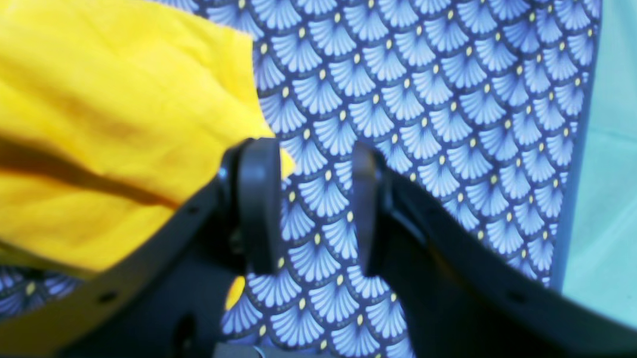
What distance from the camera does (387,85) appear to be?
22.0 centimetres

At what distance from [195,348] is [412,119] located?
0.625 feet

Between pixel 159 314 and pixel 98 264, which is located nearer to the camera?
pixel 159 314

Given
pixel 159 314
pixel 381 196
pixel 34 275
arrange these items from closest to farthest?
1. pixel 159 314
2. pixel 381 196
3. pixel 34 275

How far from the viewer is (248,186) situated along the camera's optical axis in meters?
0.09

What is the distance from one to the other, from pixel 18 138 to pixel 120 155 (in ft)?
0.12

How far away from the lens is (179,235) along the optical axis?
0.242ft

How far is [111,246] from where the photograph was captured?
0.16 metres

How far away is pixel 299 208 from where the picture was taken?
0.20 m

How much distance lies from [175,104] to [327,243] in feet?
0.38

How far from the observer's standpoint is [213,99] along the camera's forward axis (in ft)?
0.55

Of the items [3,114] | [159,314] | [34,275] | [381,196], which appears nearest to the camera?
[159,314]

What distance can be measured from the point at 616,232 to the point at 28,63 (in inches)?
15.40

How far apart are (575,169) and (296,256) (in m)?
0.23

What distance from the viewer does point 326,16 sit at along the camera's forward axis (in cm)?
21.1

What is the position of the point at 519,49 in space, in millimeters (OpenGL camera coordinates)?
(149, 96, -245)

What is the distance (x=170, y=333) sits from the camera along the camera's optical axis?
0.07 metres

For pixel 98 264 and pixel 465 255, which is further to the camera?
pixel 98 264

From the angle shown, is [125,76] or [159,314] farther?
[125,76]

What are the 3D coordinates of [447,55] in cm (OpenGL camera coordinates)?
(9.0, 8.7, -23.2)

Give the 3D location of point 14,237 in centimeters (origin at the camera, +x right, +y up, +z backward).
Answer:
(-13.5, -2.6, -14.2)

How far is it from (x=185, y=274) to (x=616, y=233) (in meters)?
0.33

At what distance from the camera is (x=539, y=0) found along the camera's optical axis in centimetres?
25.1
